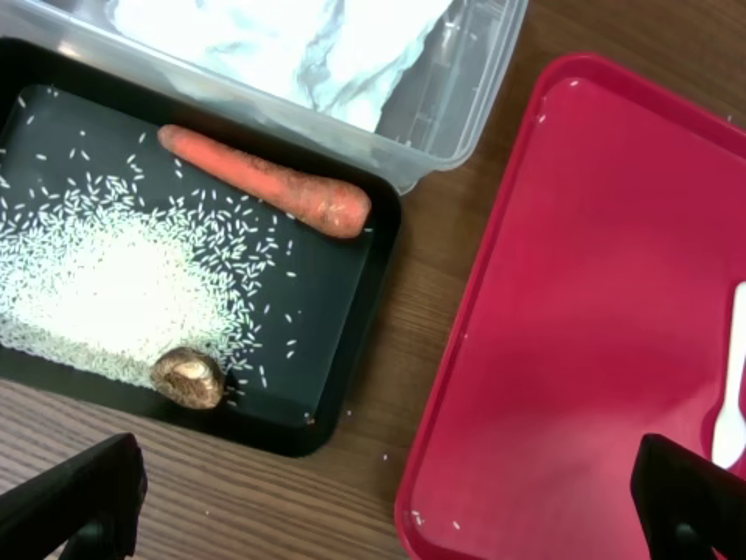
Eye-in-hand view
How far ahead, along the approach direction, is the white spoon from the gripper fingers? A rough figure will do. 25 centimetres
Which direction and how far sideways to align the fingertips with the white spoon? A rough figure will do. right by 28 centimetres
